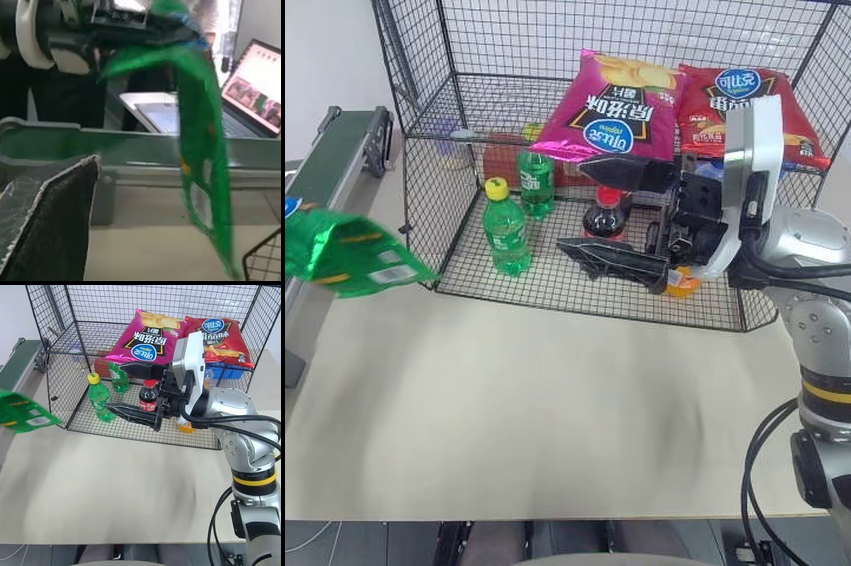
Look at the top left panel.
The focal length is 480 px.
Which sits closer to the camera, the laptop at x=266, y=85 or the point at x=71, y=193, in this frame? the point at x=71, y=193
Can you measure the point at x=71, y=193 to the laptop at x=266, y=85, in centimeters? 114.2 centimeters
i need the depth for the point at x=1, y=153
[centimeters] 53.7 centimeters
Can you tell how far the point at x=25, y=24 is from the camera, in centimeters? 33.2 centimeters
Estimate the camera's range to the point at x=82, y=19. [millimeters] 323 millimeters
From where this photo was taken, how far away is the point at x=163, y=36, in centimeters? 31.5 centimeters
